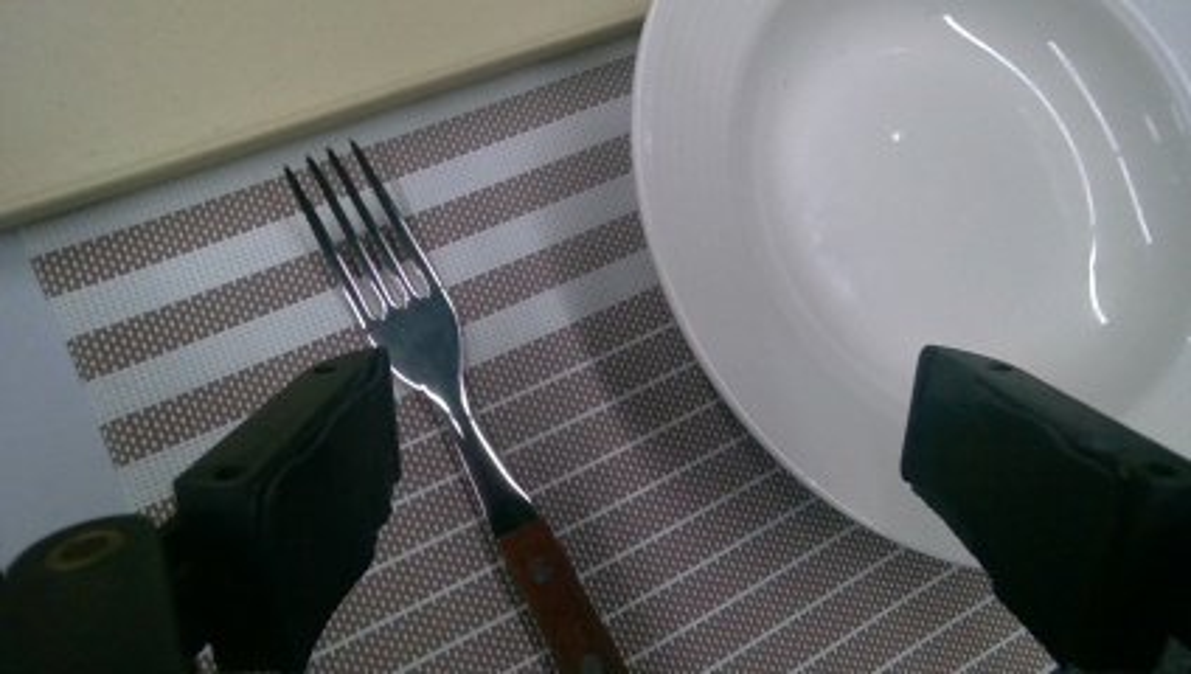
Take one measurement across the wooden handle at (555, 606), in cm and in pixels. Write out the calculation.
Actual size ≈ 1.3 cm
Edge pixels: (536, 617), (583, 592)
Apparent size = sqrt((583 - 536)^2 + (617 - 592)^2) = 53 px
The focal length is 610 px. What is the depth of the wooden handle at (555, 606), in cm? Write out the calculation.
Depth = focal length * actual size / apparent size = 610 * 1.3 / 53 = 15.0 cm
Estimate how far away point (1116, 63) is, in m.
0.192
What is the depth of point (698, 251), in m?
0.150
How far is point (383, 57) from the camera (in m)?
0.171
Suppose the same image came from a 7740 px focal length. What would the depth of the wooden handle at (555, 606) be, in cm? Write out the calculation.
Depth = focal length * actual size / apparent size = 7740 * 1.3 / 53 = 189.8 cm
